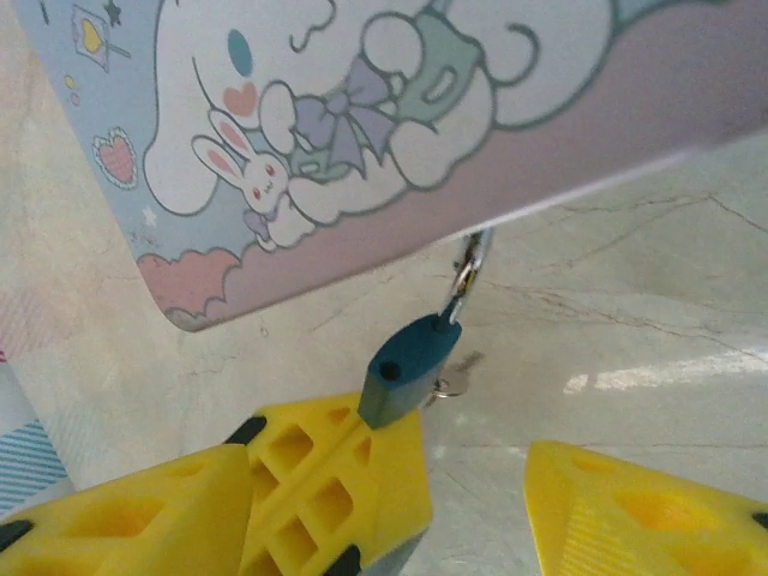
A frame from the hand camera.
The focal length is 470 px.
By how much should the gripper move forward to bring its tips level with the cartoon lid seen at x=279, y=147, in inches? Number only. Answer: 1.0
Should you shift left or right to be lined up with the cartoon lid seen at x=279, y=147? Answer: left
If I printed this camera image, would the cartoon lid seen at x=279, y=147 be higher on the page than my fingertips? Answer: yes
